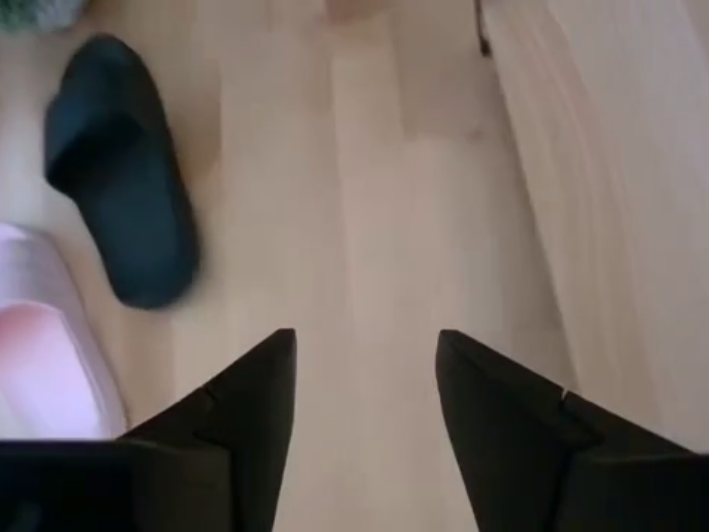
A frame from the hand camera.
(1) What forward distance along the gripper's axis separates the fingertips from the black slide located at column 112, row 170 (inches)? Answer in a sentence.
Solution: To be level with the black slide located at column 112, row 170, the gripper must still advance 10.9 in.
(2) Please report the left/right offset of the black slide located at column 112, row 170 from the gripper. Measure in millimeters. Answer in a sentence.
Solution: For the fingers to line up with the black slide located at column 112, row 170, the hand should shift 177 mm left.
